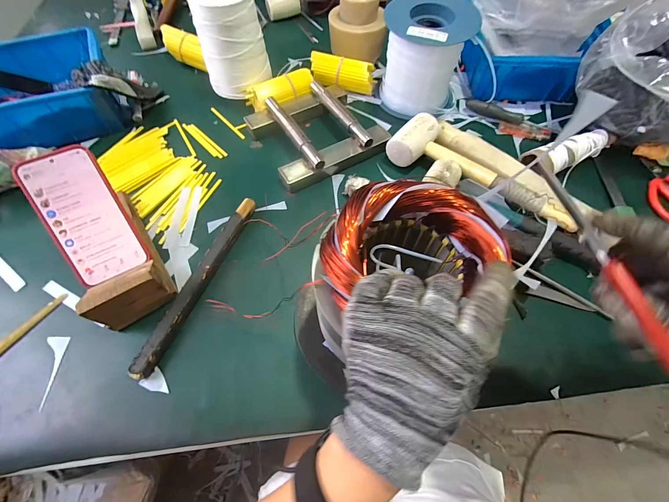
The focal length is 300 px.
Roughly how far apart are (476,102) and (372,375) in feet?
1.875

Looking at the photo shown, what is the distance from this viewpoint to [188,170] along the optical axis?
0.497 metres

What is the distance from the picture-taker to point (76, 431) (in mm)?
322

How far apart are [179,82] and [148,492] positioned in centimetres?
81.5

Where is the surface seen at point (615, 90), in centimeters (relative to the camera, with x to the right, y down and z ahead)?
(42.2, -24.1, 45.1)

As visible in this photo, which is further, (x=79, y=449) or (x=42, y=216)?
(x=42, y=216)

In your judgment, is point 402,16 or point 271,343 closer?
point 271,343

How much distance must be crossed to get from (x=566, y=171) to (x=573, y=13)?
10.08 inches

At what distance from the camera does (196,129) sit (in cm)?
55.1

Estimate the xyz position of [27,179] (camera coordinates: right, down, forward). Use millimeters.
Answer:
(-359, -83, 351)

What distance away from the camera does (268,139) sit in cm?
54.0

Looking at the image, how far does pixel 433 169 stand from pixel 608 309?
311 mm

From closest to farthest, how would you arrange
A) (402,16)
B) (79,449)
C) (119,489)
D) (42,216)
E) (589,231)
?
1. (589,231)
2. (79,449)
3. (42,216)
4. (402,16)
5. (119,489)

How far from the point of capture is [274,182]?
1.615 ft

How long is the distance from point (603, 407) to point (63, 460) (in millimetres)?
1272

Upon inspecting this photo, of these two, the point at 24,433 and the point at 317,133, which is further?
the point at 317,133

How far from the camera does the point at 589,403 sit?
36.66 inches

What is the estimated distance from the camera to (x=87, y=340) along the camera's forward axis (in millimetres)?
367

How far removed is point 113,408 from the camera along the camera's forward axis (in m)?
0.334

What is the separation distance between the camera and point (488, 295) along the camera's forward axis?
176 mm

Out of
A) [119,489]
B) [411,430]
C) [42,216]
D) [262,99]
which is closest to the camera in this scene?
[411,430]

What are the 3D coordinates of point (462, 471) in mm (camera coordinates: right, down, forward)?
(198, 341, 466)

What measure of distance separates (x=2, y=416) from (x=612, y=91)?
2.933 ft
